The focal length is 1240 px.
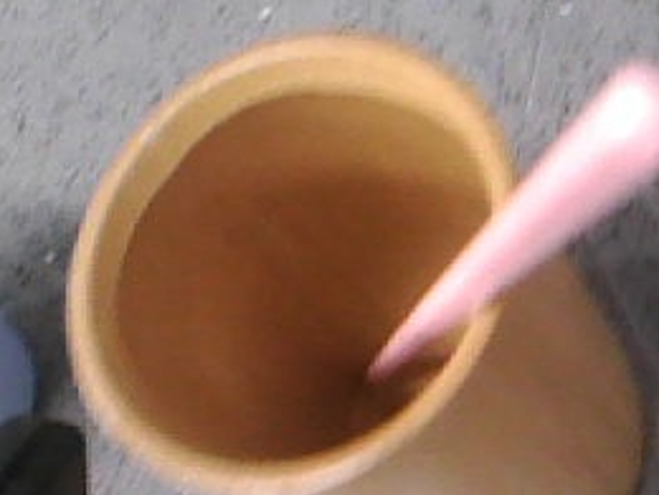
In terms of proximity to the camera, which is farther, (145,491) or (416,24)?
(416,24)

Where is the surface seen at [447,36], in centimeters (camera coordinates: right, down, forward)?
(3.6, -6.5, 37.8)

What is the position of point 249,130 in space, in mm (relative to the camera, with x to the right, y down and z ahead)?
(-16, -23, 244)

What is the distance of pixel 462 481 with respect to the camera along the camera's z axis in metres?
0.220

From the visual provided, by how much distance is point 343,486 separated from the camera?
0.197 metres

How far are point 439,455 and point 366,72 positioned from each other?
70 millimetres

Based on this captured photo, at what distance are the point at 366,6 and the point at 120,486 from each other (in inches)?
6.43

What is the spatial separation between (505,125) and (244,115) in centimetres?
13.7

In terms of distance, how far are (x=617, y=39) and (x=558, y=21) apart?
1.9 cm

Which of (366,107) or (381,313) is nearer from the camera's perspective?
(366,107)

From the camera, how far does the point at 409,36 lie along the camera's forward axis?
0.384 m

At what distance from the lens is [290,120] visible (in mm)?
244

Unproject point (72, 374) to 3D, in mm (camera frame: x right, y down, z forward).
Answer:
(-77, 38, 384)

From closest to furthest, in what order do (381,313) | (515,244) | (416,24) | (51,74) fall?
(515,244) < (381,313) < (416,24) < (51,74)

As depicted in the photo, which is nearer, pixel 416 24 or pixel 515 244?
pixel 515 244

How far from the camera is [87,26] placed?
44.0cm

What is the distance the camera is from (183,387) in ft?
0.787

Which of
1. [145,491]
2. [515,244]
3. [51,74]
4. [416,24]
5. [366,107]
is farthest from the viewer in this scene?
[51,74]

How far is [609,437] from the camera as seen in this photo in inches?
10.64

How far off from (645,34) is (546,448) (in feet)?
0.524

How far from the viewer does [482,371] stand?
199 mm

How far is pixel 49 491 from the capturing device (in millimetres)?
107

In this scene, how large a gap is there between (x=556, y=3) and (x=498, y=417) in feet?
0.622
